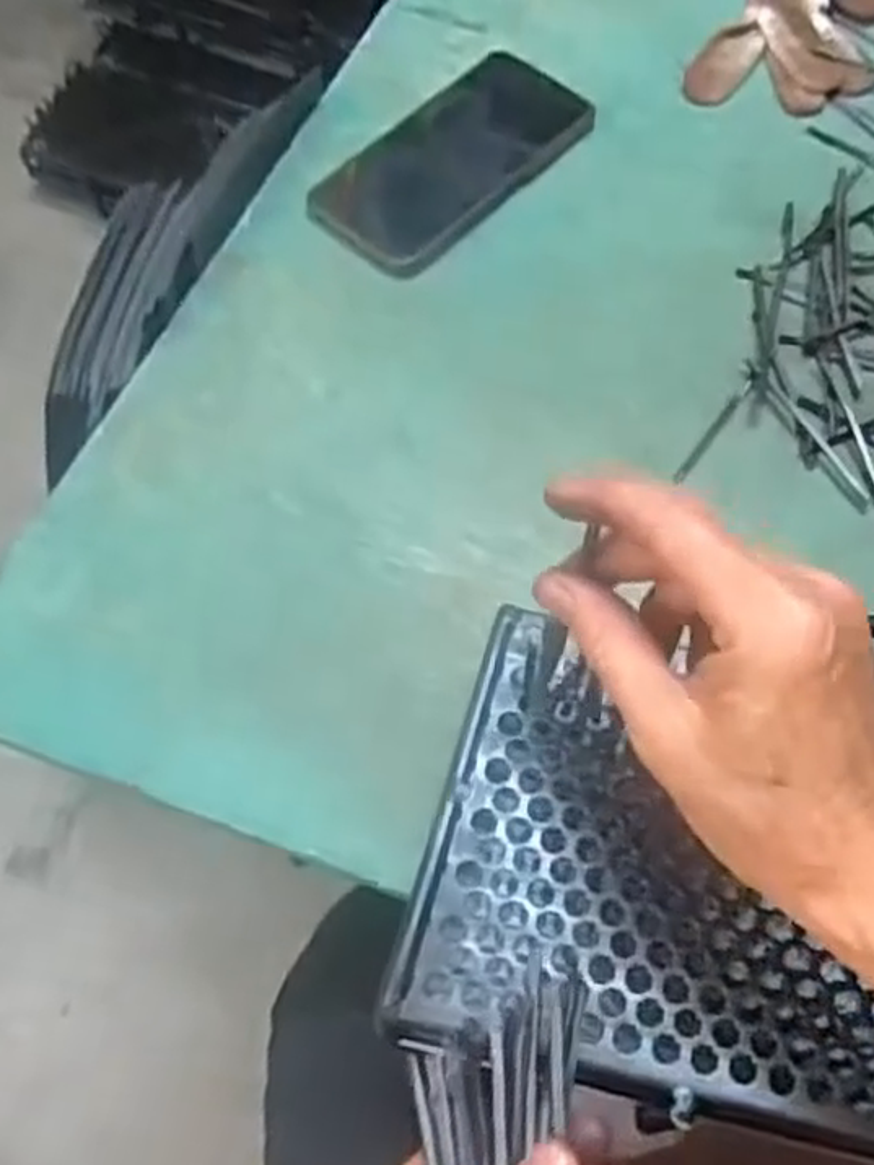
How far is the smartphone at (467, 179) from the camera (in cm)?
60.9
